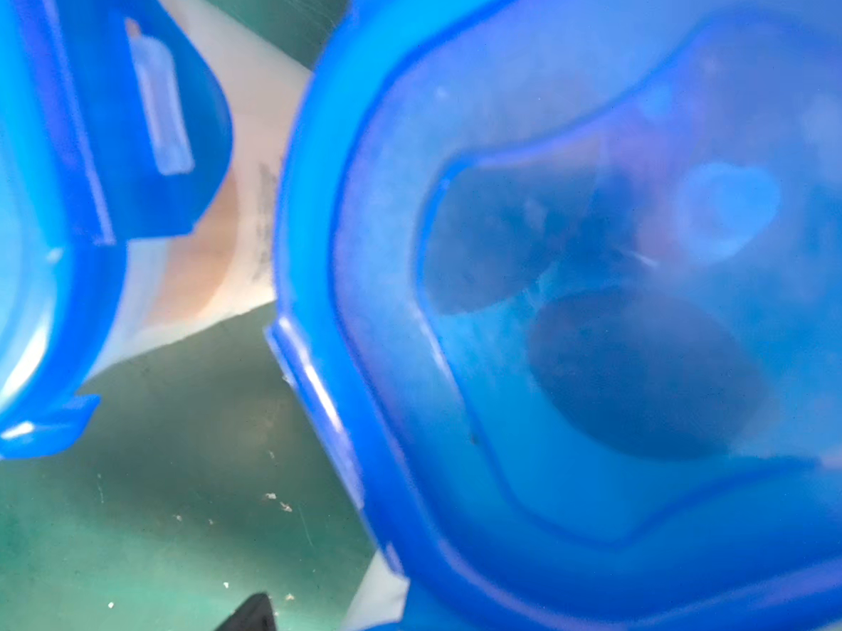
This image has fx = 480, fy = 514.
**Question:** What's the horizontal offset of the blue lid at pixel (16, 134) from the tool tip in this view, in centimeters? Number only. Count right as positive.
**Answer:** -5.6

